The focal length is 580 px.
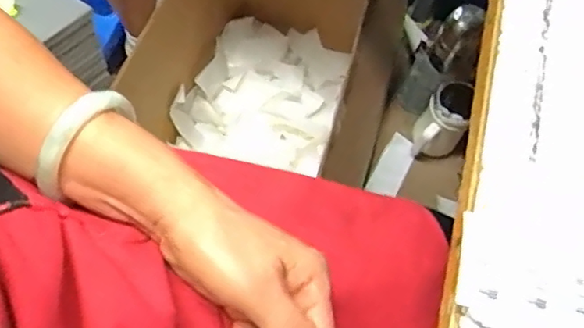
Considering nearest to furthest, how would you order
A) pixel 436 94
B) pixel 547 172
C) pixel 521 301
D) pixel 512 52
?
1. pixel 521 301
2. pixel 547 172
3. pixel 512 52
4. pixel 436 94

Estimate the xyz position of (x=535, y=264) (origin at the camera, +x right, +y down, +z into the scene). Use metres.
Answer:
(0.132, 0.054, 0.315)

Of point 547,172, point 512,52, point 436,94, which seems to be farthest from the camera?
point 436,94

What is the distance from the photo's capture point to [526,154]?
0.371 m

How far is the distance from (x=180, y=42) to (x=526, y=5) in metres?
0.952

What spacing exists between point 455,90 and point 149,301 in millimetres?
729

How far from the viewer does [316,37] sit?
3.979 ft

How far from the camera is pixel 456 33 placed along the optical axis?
86.7cm

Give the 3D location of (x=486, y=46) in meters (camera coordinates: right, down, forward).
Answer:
(0.134, -0.081, 0.402)

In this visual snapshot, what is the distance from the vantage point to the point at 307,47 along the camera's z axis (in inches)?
49.00

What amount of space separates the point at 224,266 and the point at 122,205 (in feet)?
0.238

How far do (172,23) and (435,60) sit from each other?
59.9 centimetres

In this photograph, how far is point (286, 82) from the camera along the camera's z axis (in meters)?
1.170

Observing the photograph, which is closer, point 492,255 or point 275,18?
point 492,255

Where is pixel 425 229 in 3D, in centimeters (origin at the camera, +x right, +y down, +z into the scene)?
(9.6, 4.7, 42.2)

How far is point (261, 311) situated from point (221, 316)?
0.066m

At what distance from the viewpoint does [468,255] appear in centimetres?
31.8

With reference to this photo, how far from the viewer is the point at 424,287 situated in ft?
1.346

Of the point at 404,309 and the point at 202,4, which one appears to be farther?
the point at 202,4

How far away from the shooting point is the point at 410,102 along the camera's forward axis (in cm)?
101.6

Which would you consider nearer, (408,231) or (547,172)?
(547,172)

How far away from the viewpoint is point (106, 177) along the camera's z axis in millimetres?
312

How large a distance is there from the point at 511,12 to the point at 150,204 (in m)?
0.296
